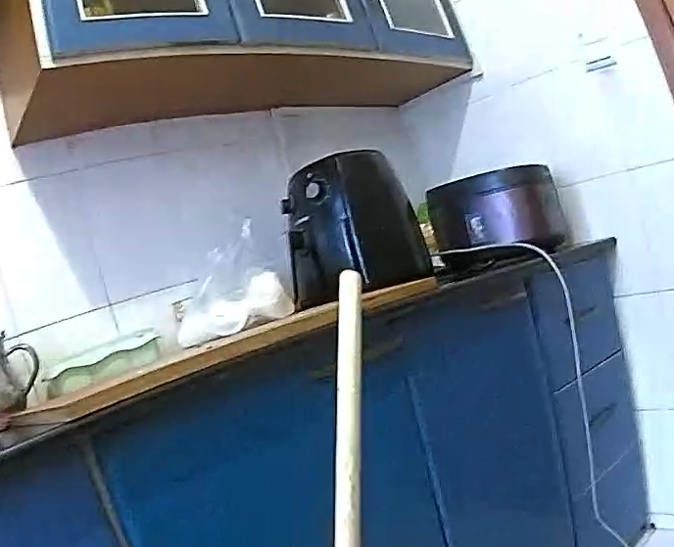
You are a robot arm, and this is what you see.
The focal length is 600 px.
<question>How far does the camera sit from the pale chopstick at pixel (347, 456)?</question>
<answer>5.1 inches.</answer>
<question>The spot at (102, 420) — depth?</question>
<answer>23.2 inches.</answer>
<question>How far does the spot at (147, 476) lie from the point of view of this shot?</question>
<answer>23.9 inches.</answer>
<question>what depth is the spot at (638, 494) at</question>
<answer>52.2 inches.</answer>
